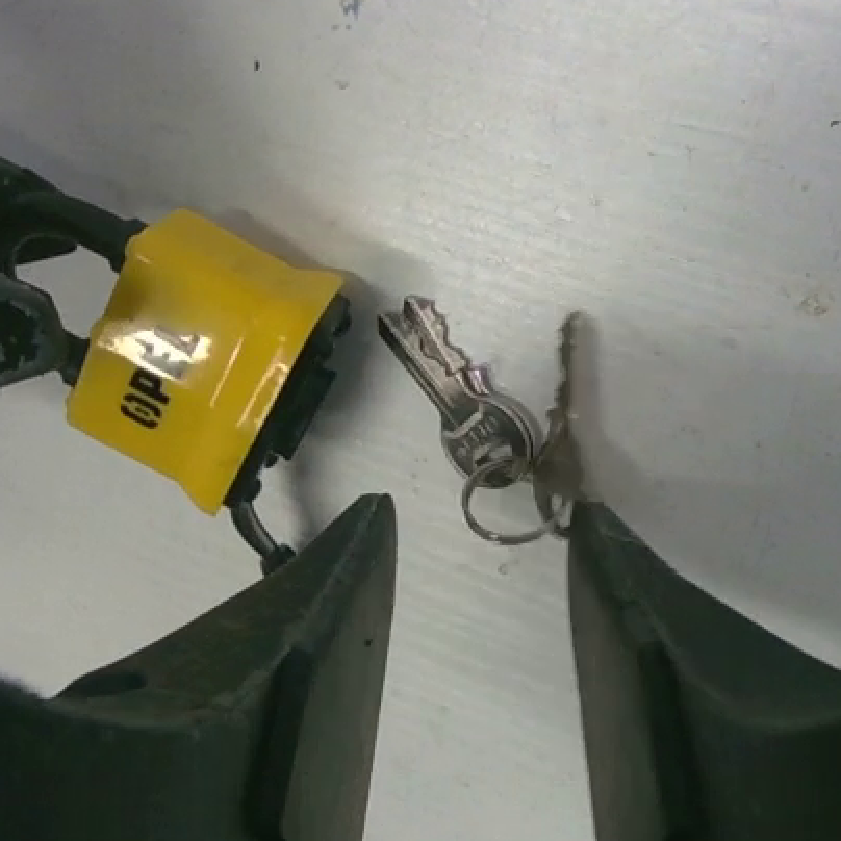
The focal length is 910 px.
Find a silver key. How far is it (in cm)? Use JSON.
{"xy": [488, 425], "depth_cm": 17.4}
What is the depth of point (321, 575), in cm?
10.4
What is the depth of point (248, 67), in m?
0.17
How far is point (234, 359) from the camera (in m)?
0.16
